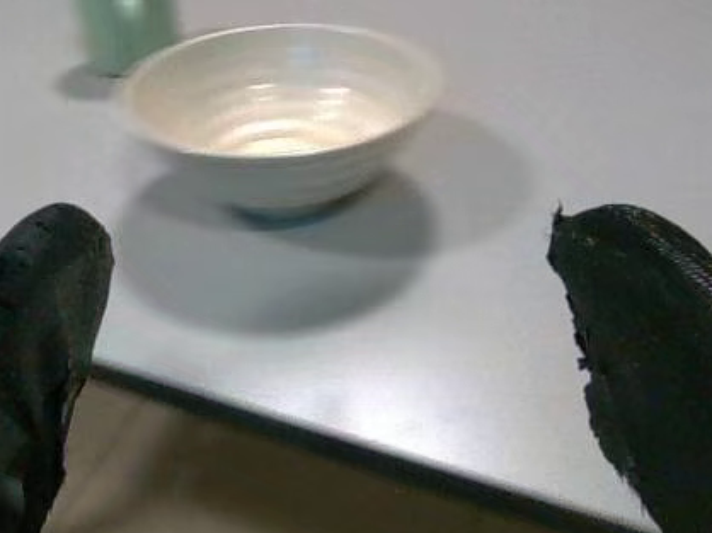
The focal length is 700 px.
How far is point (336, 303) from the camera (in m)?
0.29
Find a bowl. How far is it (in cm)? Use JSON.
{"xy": [278, 106], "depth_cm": 39.3}
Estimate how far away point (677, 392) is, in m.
0.07
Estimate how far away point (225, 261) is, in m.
0.31
